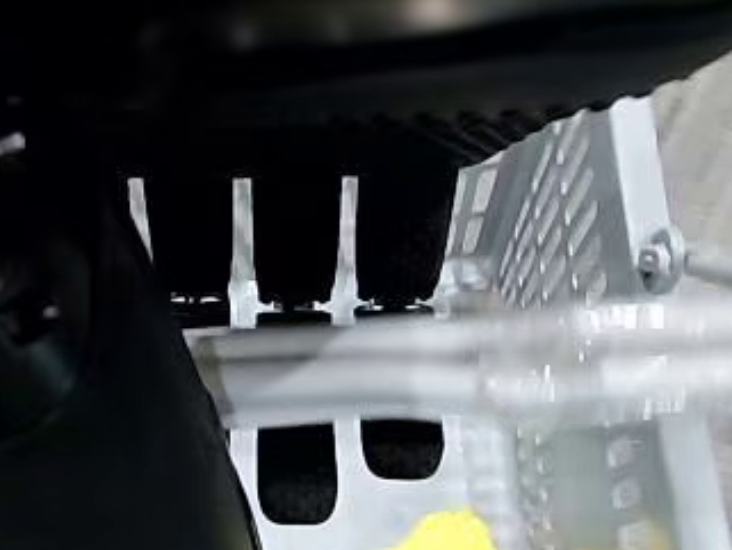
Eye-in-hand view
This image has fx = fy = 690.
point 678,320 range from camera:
104 millimeters
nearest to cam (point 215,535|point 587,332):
Point 215,535
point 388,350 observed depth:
107 millimeters
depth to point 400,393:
106 millimeters
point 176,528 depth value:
68 millimeters
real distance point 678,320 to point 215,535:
70 millimeters
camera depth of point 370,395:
106 millimeters
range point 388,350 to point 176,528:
48 millimeters
